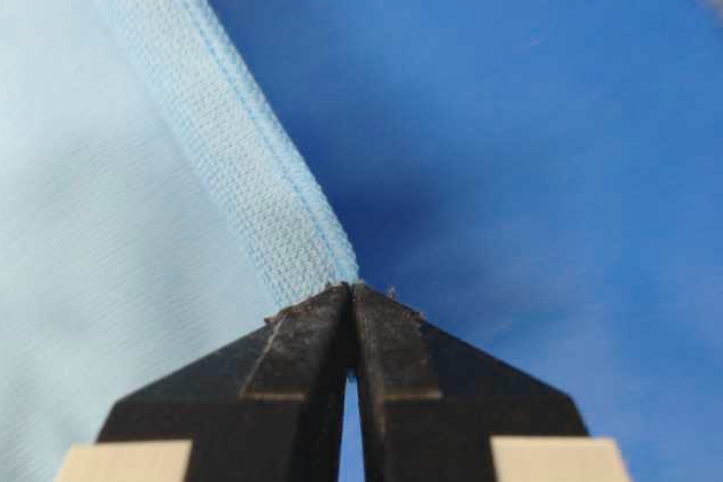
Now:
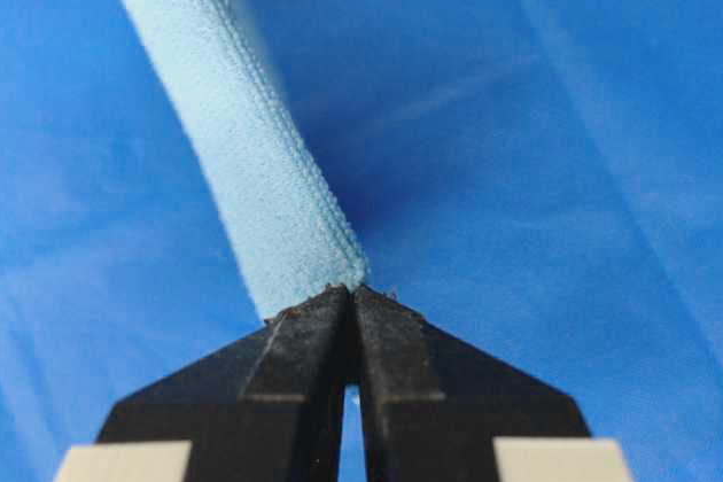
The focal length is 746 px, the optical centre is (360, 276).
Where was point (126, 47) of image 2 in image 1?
out of view
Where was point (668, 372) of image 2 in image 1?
out of view
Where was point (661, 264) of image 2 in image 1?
hidden
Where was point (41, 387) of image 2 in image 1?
out of view
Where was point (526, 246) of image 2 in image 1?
hidden
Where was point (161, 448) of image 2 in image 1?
on the gripper
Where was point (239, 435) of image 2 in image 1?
on the gripper
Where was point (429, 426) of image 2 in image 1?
on the gripper
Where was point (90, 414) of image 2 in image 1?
out of view
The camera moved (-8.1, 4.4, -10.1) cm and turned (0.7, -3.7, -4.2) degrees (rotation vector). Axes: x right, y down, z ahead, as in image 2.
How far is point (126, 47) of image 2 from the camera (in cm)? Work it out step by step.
In image 1: out of view, so can't triangulate
Estimated depth ≈ 30.9 cm
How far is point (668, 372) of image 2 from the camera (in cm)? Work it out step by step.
In image 1: out of view, so can't triangulate
Estimated depth ≈ 30.1 cm
